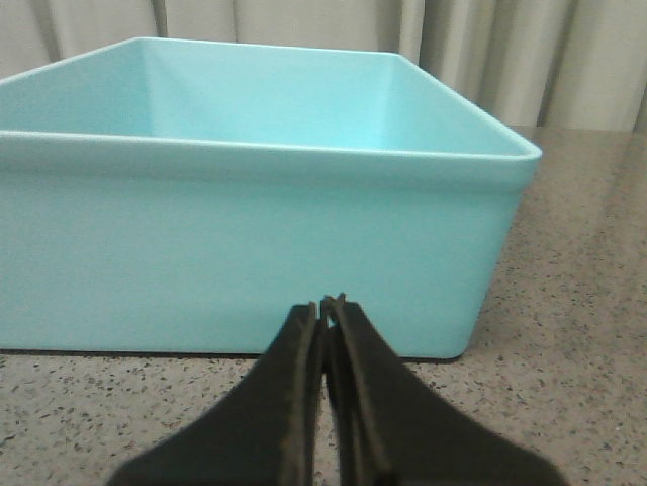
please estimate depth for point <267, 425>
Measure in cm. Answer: 6.8 cm.
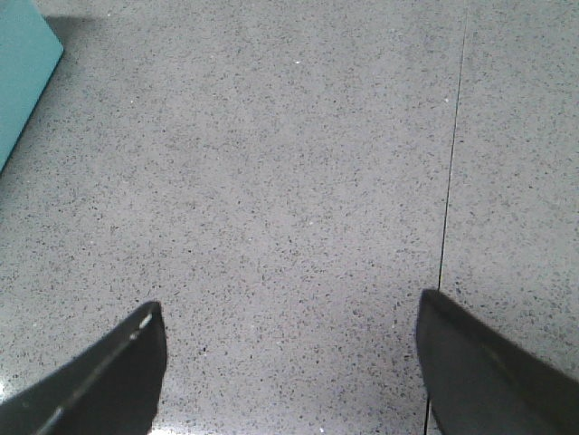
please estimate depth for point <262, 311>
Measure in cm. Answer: 34.8 cm.
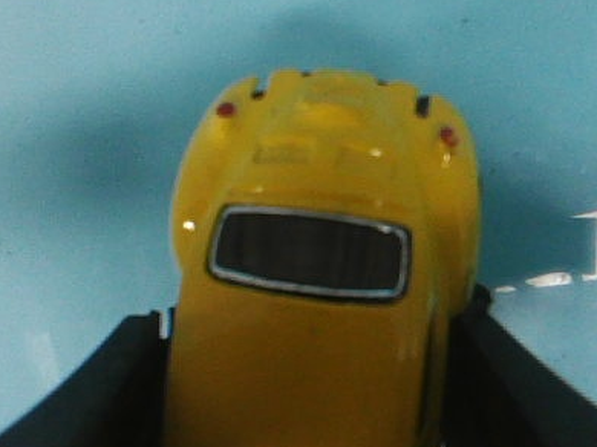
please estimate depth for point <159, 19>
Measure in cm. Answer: 16.6 cm.
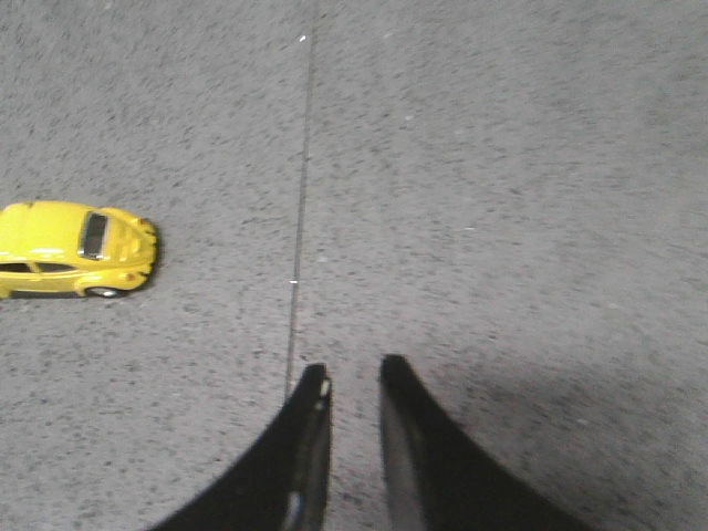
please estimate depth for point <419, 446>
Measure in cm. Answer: 7.9 cm.
